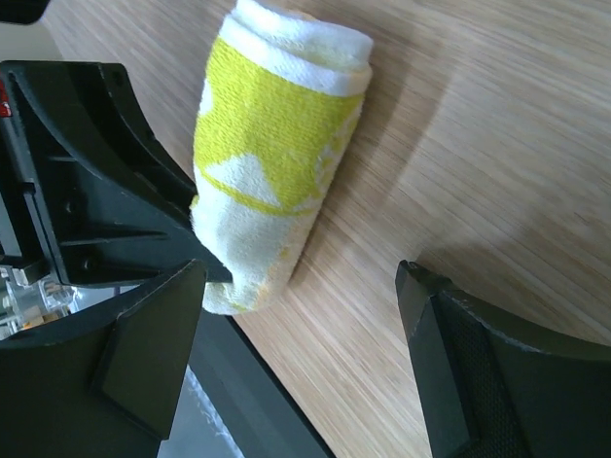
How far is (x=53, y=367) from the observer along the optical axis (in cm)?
6.4

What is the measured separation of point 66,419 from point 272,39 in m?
0.11

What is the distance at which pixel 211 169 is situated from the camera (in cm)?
14.6

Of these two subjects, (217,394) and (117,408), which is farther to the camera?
(217,394)

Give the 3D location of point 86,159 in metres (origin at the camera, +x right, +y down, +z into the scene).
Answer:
(-0.092, -0.029, 0.159)

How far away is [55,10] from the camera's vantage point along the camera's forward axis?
1.350 ft

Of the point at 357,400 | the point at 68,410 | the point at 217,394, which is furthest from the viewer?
the point at 217,394

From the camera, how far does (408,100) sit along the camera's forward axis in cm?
13.3

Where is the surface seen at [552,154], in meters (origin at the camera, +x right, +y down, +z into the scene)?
(0.069, -0.021, 0.105)

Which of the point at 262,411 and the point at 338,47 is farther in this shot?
the point at 262,411

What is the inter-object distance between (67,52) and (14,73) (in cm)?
33.8

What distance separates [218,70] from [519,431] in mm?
129

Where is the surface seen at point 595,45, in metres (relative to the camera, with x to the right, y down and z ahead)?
(0.071, -0.045, 0.092)

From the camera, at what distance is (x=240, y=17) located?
12.4cm

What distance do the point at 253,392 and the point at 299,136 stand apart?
210mm

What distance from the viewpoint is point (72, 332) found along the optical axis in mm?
78

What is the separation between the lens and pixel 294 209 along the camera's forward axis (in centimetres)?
15.3

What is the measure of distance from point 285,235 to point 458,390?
9.2cm

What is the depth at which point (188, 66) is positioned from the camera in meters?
0.24

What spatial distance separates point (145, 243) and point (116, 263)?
2.3 cm

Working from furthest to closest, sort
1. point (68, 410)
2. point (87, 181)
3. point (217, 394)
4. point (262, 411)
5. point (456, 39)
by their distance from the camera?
point (217, 394)
point (262, 411)
point (87, 181)
point (456, 39)
point (68, 410)

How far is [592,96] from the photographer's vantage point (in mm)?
95

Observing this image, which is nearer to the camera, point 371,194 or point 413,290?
point 413,290
